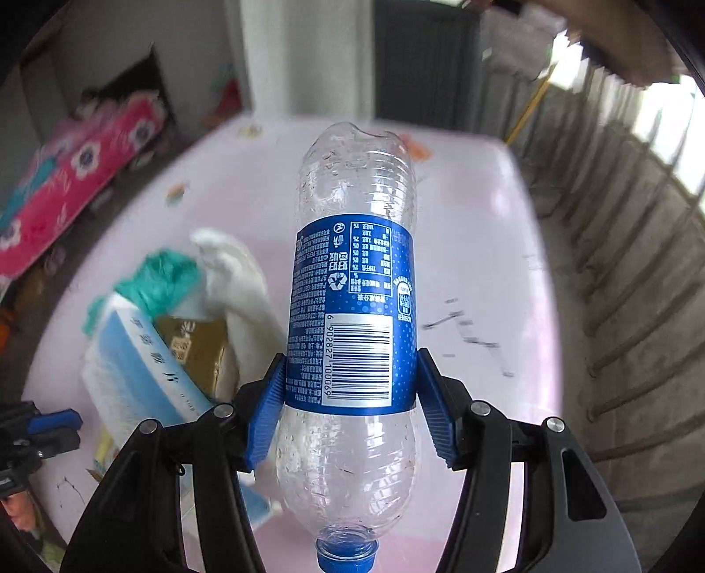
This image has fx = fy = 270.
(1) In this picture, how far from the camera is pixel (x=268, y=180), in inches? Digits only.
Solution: 13.0
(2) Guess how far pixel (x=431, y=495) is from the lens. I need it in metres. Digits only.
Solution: 0.133
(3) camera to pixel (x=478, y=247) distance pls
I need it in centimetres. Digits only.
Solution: 24.9
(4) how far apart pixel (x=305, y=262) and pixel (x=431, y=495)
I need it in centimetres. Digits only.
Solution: 16.2
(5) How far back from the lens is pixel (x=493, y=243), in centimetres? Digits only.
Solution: 25.3
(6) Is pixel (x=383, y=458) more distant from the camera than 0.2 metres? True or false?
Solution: False
